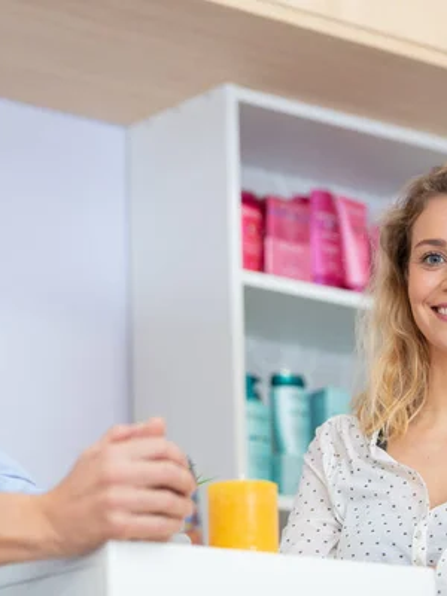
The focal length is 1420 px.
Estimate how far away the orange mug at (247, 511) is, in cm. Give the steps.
Opposite edges: (242, 479), (242, 549)
True span ≈ 7.1 cm
Apparent span = 549 − 479 = 70 px
Depth = focal length × true span ÷ apparent span = 1420 × 7.1 ÷ 70 = 144.0 cm
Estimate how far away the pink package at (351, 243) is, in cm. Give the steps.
Opposite edges: (347, 196), (360, 291)
True span ≈ 18.4 cm
Apparent span = √((360 − 347)² + (291 − 196)²) = 96 px
Depth = focal length × true span ÷ apparent span = 1420 × 18.4 ÷ 96 = 272.2 cm
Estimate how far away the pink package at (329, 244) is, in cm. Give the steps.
Opposite edges: (321, 189), (329, 286)
True span ≈ 18.5 cm
Apparent span = √((329 − 321)² + (286 − 189)²) = 97 px
Depth = focal length × true span ÷ apparent span = 1420 × 18.5 ÷ 97 = 270.8 cm
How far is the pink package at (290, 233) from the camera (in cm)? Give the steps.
Opposite edges: (285, 197), (288, 278)
True span ≈ 15.0 cm
Apparent span = √((288 − 285)² + (278 − 197)²) = 81 px
Depth = focal length × true span ÷ apparent span = 1420 × 15.0 ÷ 81 = 263.0 cm
